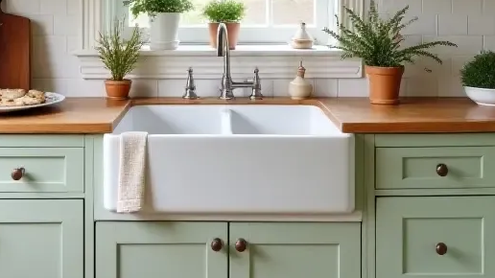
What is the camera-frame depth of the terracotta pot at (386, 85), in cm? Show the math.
Edge pixels: (384, 66), (384, 105)
Actual size across the line of sight ≈ 14.6 cm
Apparent size = 105 - 66 = 39 px
Focal length ≈ 780 px
Distance from the camera = focal length * actual size / apparent size = 780 * 14.6 / 39 = 292.0 cm
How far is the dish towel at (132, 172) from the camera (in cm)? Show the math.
Edge pixels: (133, 131), (129, 213)
Actual size across the line of sight ≈ 25.1 cm
Apparent size = sqrt((133 - 129)^2 + (213 - 131)^2) = 82 px
Distance from the camera = focal length * actual size / apparent size = 780 * 25.1 / 82 = 238.8 cm
